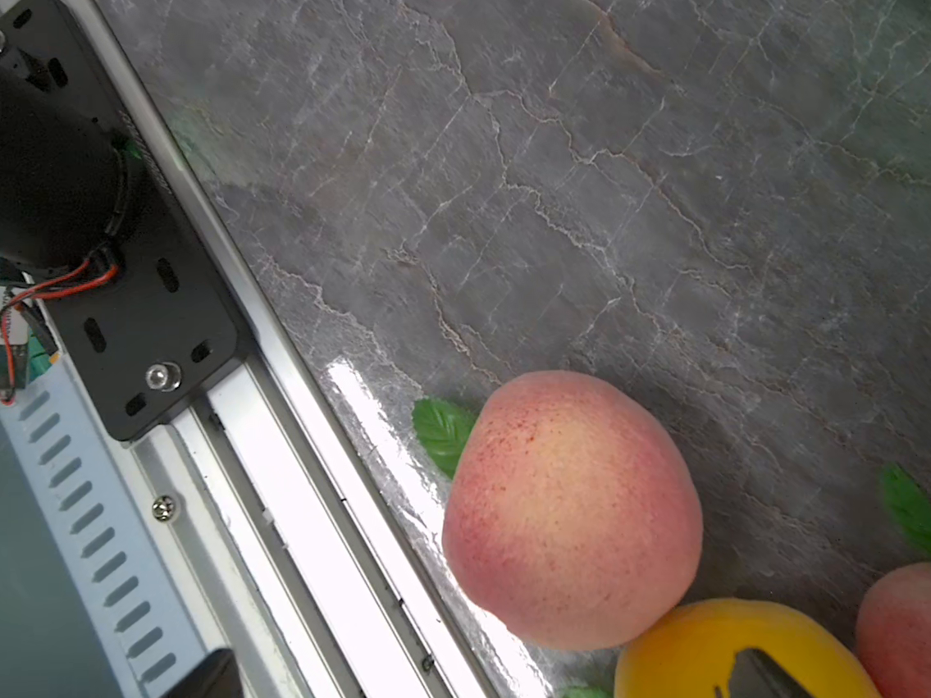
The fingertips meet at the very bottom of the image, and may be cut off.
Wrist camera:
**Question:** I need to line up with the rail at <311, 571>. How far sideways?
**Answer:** 6.8 cm to the left.

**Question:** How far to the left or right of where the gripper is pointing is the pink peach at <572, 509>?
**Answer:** 2.2 cm to the right.

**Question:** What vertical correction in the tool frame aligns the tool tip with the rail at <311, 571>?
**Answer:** 7.8 cm down.

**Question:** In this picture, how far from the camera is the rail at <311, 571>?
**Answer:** 22.1 cm.

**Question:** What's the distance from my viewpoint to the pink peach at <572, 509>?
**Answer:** 13.5 cm.

